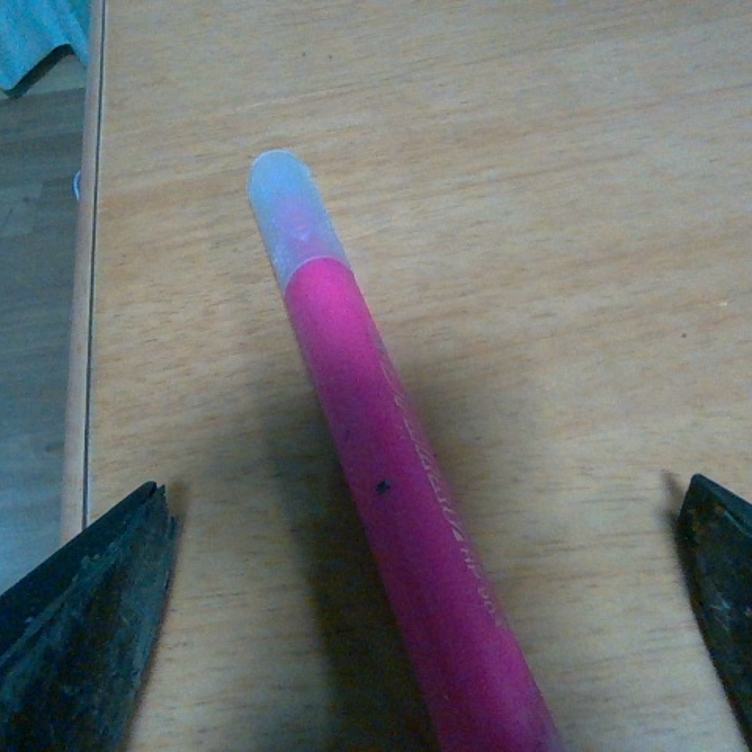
What is the current distance between the fingertips and the pink marker near [486, 704]?
A) 3.0cm
B) 5.7cm
C) 1.6cm
A
